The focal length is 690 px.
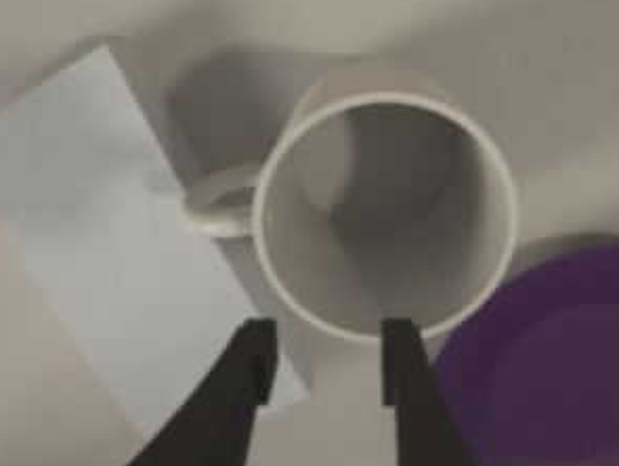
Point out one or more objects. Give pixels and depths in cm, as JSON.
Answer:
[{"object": "plate", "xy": [594, 383], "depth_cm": 36.2}, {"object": "mug", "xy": [374, 204], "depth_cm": 33.5}, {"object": "box", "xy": [124, 236], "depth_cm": 31.5}]

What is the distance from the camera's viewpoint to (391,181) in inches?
13.00

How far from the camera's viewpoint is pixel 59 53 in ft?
1.064

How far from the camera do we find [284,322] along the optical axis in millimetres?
351

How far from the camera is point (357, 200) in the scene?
334 millimetres

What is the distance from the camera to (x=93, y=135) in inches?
11.81

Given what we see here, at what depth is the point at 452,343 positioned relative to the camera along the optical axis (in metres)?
0.335

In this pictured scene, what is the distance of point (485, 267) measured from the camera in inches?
9.25
